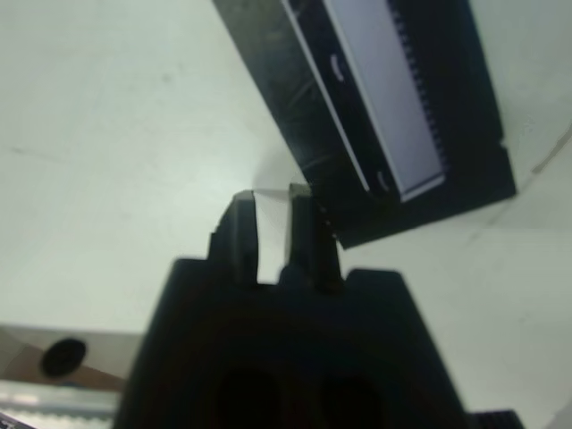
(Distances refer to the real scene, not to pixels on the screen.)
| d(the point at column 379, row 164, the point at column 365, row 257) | 56 mm. |
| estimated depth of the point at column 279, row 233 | 133 mm. |
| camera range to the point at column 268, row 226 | 132 mm. |
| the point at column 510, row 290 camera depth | 126 mm. |
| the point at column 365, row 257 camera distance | 131 mm. |
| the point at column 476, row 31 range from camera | 77 mm. |
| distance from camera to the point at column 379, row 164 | 92 mm. |
